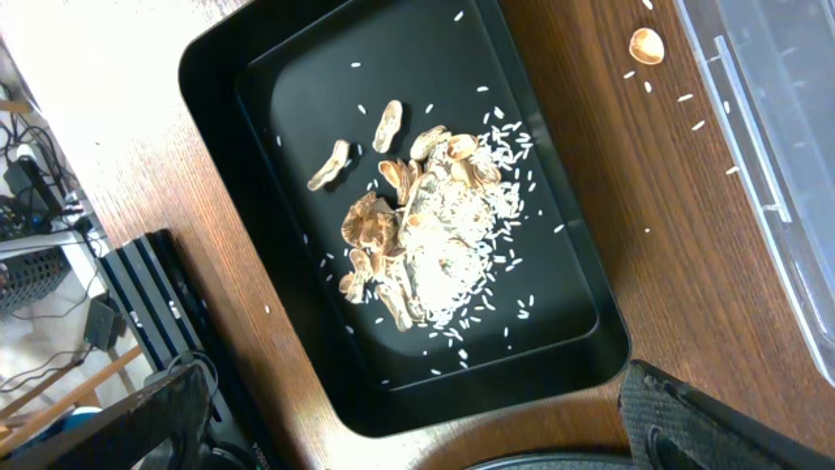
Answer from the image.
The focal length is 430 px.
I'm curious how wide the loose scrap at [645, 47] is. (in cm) 1.7 cm
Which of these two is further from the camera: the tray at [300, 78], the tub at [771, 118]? The tray
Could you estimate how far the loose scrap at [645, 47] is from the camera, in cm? 22.5 cm
